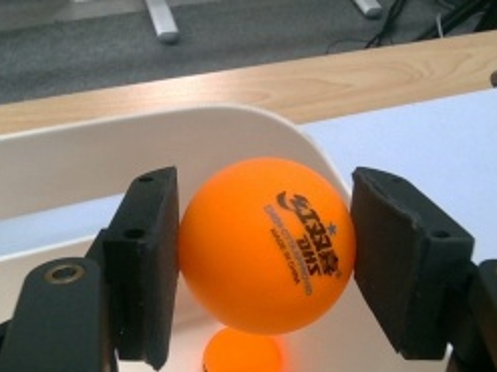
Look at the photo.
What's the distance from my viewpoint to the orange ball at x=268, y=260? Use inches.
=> Its depth is about 3.9 inches.
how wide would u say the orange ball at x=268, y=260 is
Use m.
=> About 0.044 metres.
